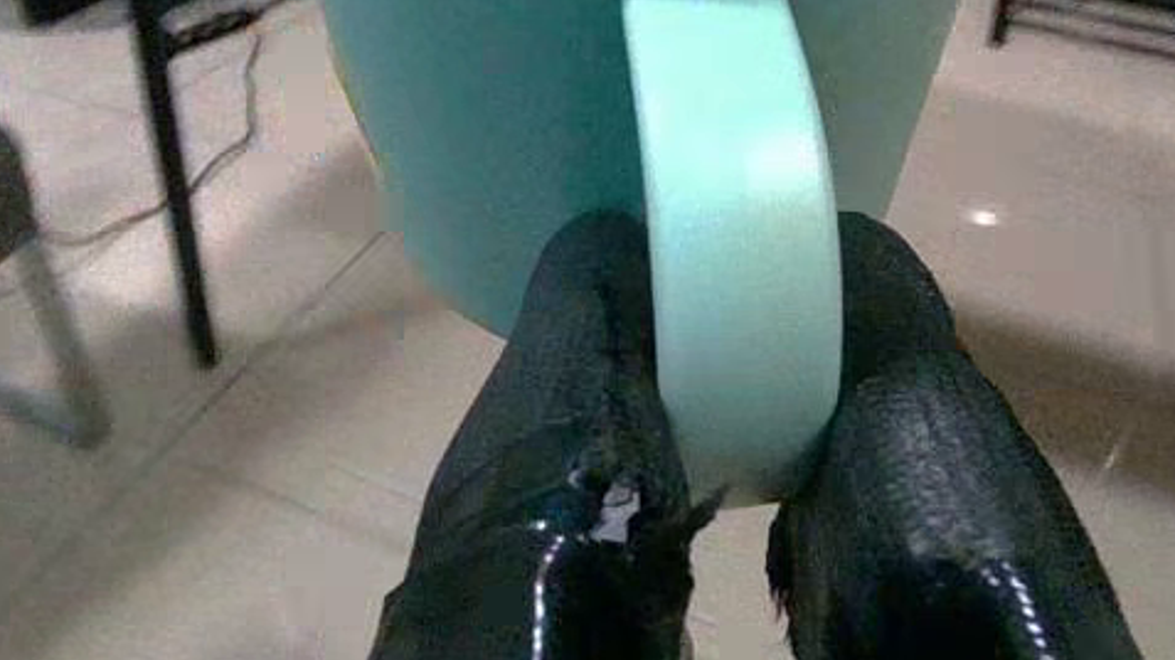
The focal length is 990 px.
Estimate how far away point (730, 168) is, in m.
0.065
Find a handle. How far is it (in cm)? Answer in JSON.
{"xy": [742, 215], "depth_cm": 6.4}
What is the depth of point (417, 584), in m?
0.059
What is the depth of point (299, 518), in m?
0.944
